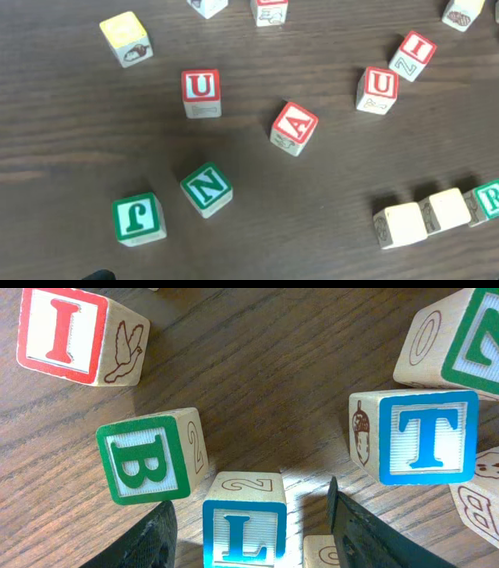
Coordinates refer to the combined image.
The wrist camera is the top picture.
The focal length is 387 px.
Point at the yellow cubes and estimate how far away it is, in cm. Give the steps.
Position in the image: (397, 226)
Edges: (376, 232), (421, 219)
Size in pixels = √((421 - 376)² + (232 - 219)²) = 47 px
True size ≈ 3.8 cm
Distance = focal length · true size / size in pixels = 387 · 3.8 / 47 = 31.3 cm
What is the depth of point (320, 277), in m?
0.307
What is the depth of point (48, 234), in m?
0.285
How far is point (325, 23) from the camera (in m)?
0.398
